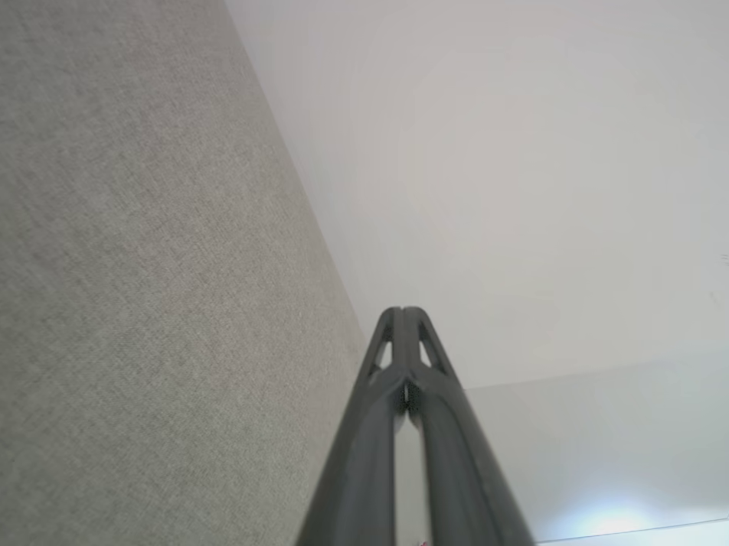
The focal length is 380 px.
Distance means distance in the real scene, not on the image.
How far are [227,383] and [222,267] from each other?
0.073 m

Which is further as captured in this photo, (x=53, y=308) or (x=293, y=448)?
(x=293, y=448)

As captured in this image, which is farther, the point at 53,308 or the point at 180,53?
the point at 180,53

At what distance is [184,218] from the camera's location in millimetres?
228

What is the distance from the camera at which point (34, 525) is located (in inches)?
5.45

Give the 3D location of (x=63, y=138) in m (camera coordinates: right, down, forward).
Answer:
(-0.130, -0.058, 0.169)

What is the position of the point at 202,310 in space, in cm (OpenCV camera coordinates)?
(-9.3, 2.1, 22.7)

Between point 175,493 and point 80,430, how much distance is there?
0.201 ft

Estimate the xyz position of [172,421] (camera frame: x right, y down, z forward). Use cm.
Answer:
(-9.4, 7.3, 19.6)

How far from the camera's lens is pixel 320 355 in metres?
0.366

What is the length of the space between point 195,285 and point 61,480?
0.107 meters

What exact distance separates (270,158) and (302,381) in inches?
8.04

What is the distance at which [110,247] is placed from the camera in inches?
7.15

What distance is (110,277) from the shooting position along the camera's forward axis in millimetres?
178

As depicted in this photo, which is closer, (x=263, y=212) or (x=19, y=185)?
(x=19, y=185)

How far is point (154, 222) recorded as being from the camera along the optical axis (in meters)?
0.207

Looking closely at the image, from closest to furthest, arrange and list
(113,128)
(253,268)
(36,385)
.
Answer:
1. (36,385)
2. (113,128)
3. (253,268)

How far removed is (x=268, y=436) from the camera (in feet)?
0.868

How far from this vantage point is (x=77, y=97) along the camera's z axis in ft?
0.585

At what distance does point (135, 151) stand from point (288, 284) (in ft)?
0.517

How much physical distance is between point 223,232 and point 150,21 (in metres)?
0.138

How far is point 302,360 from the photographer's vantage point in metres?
0.330

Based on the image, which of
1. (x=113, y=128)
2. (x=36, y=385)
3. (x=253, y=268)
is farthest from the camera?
(x=253, y=268)
